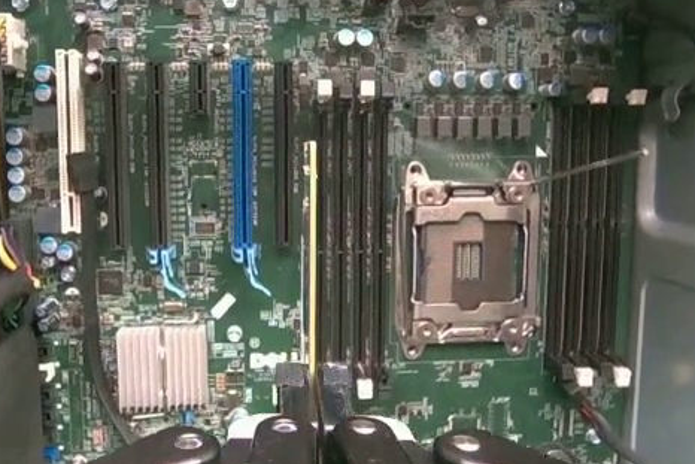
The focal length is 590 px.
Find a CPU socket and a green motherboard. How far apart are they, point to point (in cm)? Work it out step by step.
CPU socket: pixel (466, 234), depth ~ 30.1 cm
Green motherboard: pixel (218, 85), depth ~ 28.9 cm
Difference in the image plane ~ 14.6 cm
Depth difference = 30.1 - 28.9 = 1.2 cm
Total distance = sqrt(difference in the image plane**2 + depth difference**2) = sqrt(14.6**2 + 1.2**2) = 14.6 cm
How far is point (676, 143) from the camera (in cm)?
28.7
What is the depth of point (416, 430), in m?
0.312
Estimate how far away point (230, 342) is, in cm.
30.1
